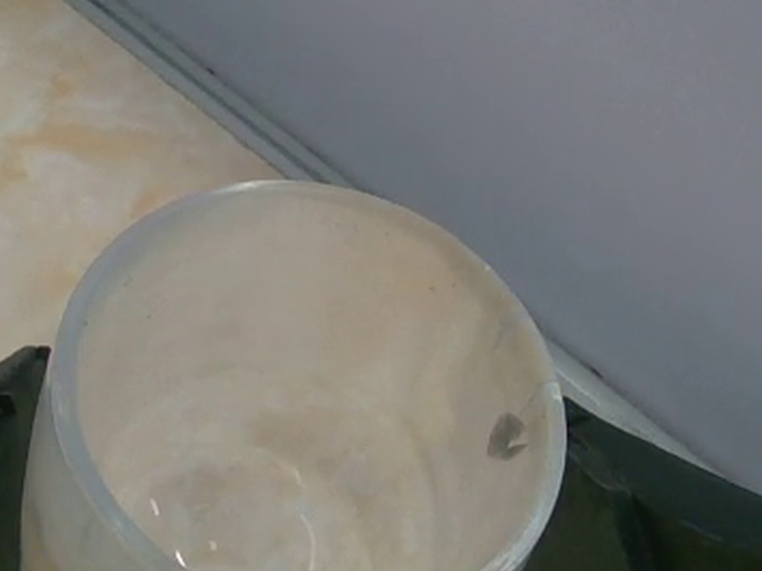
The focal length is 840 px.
Prompt: you're the gripper. is the frosted cup less than 3 cm from your fingertips?
Response: Yes.

